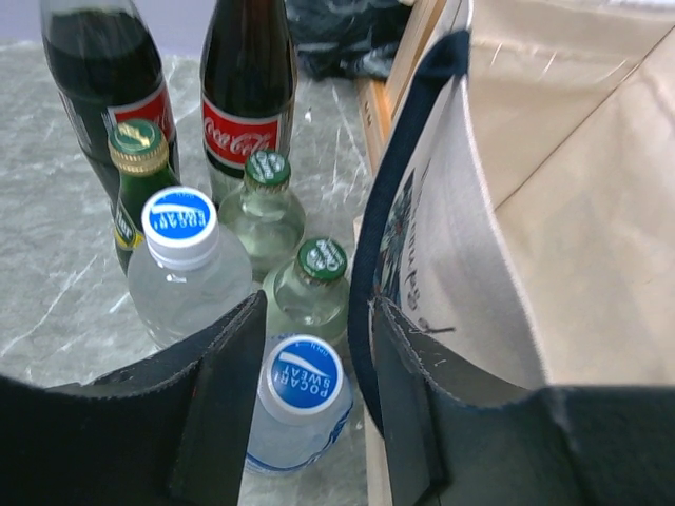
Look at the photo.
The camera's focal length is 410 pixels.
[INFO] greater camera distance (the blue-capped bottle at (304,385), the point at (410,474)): The blue-capped bottle at (304,385)
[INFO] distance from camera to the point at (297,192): 0.447 metres
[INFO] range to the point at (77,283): 0.352 metres
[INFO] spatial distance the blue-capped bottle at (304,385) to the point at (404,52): 0.385 metres
